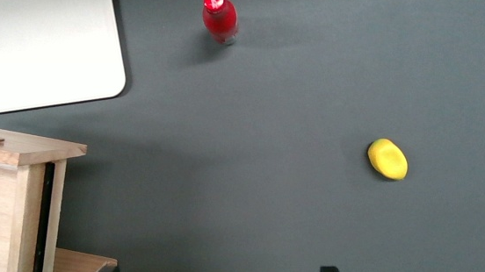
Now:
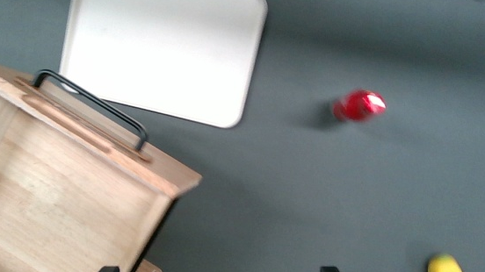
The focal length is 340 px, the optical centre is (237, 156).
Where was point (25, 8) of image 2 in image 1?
out of view
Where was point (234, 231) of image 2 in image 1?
[168, 194]
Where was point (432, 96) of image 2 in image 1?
out of view
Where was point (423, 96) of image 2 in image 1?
out of view
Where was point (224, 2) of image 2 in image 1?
out of view
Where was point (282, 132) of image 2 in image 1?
[174, 78]
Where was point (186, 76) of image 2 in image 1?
[60, 59]
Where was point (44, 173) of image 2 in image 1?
out of view
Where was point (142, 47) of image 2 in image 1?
[5, 47]
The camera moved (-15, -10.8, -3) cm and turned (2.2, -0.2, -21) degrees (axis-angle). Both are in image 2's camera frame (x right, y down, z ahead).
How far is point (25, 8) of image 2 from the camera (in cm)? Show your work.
Match in image 1: out of view, so can't triangulate
Depth ≈ 69.6 cm
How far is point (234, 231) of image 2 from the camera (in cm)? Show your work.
Match in image 1: (168, 194)
Lens distortion: small
Without the rotation = (168, 194) rotated by (-2.2, 0.2, 21) degrees = (158, 180)
Disparity in x = 158 − 234 = -76 px
Pixels from centre = 158 − 237 = -79 px
Depth = (focal length × move right − pixels from centre × move ahead) ÷ disparity = (340 × (-15) − (-79) × (-3)) ÷ (-76) = (-5100 − 237) ÷ (-76) = -5337 ÷ (-76) = 70.2 cm
